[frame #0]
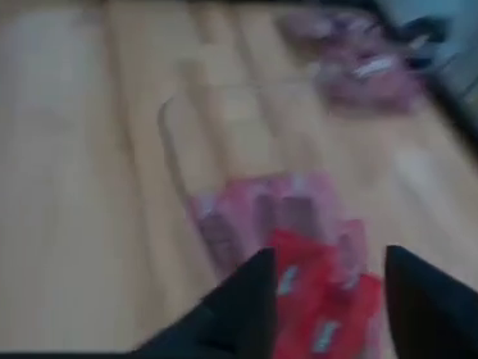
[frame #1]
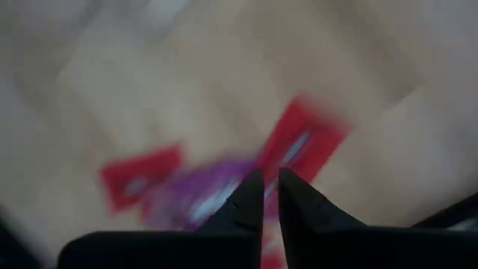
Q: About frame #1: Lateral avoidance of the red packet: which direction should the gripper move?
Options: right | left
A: right
